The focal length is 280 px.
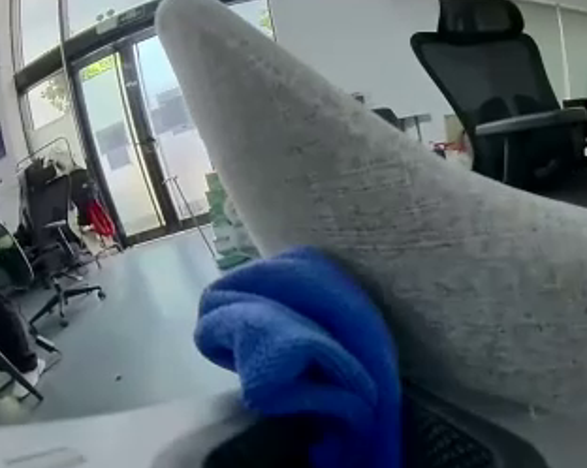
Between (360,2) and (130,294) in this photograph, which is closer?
(130,294)

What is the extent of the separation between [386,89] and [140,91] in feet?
9.180

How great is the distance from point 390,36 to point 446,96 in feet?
8.398

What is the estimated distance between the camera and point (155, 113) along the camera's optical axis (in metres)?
3.174

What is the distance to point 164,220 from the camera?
3.557 meters

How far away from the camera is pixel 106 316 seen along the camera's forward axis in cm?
179.7

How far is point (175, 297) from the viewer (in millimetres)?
1796

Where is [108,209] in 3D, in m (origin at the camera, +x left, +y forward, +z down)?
(2.371, 3.488, -0.311)

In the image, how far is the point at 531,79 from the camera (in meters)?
0.661

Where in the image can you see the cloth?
(311, 367)

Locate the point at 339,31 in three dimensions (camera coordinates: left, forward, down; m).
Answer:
(-0.384, 2.571, -2.099)

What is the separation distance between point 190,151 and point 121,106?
104.7 cm

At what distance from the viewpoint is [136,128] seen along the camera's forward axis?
3.226m

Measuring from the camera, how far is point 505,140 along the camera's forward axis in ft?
1.391

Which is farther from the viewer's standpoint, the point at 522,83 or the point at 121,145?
the point at 121,145

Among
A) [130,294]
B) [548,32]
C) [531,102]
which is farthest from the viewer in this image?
[548,32]

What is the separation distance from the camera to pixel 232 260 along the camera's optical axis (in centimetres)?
205.2

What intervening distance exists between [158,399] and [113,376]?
1.204ft
